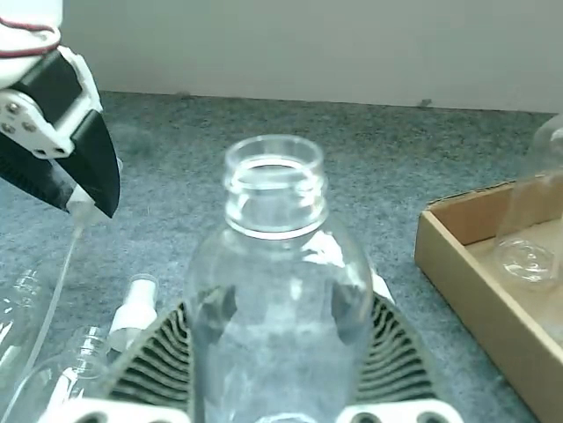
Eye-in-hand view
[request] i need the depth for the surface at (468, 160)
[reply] Around 33.2 cm.
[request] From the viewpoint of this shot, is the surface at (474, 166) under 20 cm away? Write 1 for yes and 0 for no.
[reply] 0
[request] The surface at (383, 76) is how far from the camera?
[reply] That's 40.5 cm.
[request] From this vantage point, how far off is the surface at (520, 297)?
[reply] Roughly 22.5 cm from the viewpoint.
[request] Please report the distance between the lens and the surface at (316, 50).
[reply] Close to 40.7 cm.
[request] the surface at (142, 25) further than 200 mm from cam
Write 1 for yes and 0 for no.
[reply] 1
